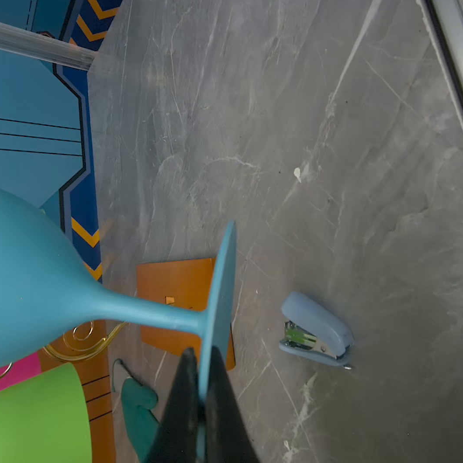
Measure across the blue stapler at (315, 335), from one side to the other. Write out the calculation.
Physical size ≈ 4.0 cm
Edge pixels: (309, 358), (324, 309)
Apparent size = √((324 − 309)² + (358 − 309)²) = 51 px
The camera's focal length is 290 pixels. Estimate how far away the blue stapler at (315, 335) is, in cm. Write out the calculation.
Depth = focal length × physical size / apparent size = 290 × 4.0 / 51 = 22.7 cm
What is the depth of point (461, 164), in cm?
18.7
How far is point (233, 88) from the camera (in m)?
0.351
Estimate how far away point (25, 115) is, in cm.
74.2
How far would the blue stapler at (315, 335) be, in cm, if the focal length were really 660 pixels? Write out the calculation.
Depth = focal length × physical size / apparent size = 660 × 4.0 / 51 = 51.8 cm
